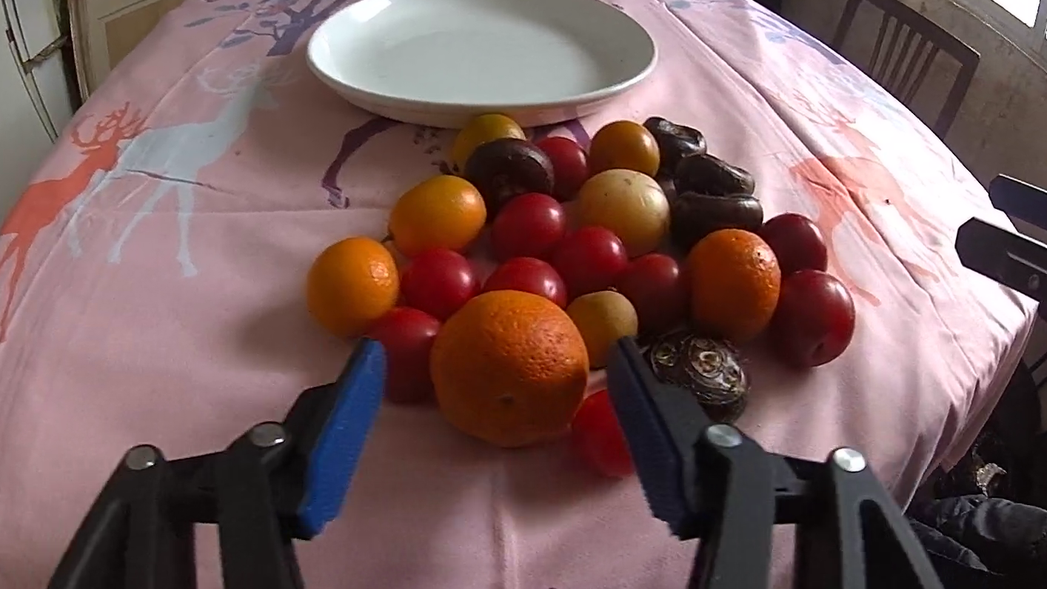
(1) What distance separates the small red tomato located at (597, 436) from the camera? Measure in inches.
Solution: The depth is 4.7 in.
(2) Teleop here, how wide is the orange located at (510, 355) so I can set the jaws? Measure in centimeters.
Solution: Best guess: 4.4 cm.
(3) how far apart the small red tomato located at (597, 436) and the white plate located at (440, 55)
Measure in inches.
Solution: They're about 12.0 in apart.
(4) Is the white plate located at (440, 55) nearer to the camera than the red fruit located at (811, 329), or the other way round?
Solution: The red fruit.
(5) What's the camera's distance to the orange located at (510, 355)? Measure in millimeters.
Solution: Looks like 116 mm.
